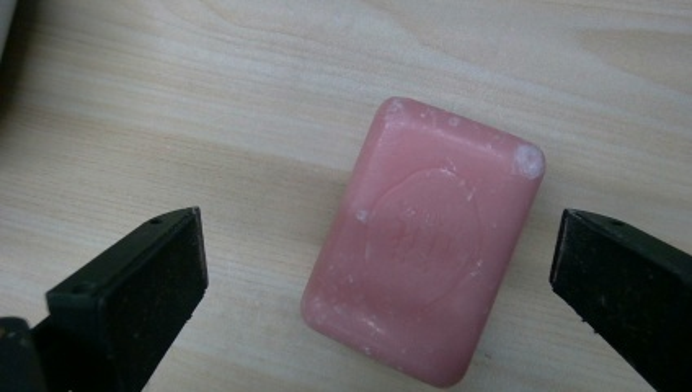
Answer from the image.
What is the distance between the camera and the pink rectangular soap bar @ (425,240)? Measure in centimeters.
10.2cm from the camera.
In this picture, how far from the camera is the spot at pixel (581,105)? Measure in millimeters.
Around 128mm.
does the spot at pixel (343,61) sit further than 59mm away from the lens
yes
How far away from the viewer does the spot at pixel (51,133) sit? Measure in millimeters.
Looks like 155mm.
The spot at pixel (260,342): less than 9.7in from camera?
yes
